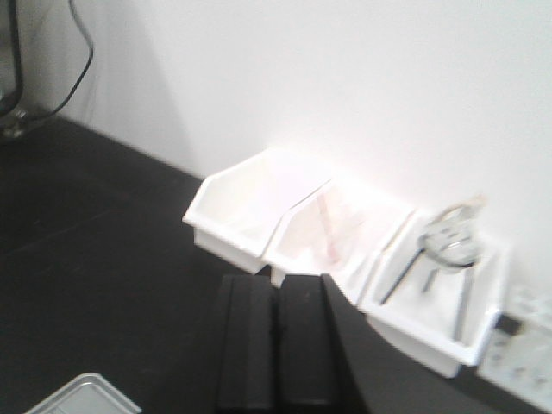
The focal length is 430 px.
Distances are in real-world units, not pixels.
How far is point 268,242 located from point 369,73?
328 millimetres

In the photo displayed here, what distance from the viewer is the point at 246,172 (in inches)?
31.64

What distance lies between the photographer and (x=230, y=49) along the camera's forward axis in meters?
0.833

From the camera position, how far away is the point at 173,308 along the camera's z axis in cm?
60.0

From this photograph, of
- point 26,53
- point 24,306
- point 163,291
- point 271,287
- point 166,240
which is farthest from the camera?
point 26,53

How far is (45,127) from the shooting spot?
107.9cm

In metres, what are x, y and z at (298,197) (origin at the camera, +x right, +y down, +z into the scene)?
(0.048, 0.009, 0.849)

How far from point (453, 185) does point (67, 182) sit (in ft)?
2.369

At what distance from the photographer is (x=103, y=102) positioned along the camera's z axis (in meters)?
1.068

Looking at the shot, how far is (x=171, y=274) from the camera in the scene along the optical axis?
0.662m

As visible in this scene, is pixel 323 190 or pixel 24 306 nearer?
pixel 24 306

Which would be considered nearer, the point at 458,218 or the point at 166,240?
the point at 458,218

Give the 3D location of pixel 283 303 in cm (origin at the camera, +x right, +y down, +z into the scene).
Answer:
(0.2, 2.6, 10.1)

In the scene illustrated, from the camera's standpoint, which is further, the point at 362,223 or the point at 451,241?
the point at 362,223

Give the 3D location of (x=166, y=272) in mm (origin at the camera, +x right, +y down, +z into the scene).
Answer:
(-169, 124, 663)

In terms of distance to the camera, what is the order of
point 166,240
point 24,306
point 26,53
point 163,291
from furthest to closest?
point 26,53 > point 166,240 > point 163,291 > point 24,306

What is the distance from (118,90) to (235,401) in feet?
3.493

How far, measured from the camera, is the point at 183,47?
0.890 m

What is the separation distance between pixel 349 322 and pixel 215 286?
1.904 feet

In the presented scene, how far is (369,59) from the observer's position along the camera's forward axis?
704mm

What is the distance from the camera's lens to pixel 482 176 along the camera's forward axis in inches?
26.44

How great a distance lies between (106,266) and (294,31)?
0.504m

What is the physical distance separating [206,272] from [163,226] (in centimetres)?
14.9
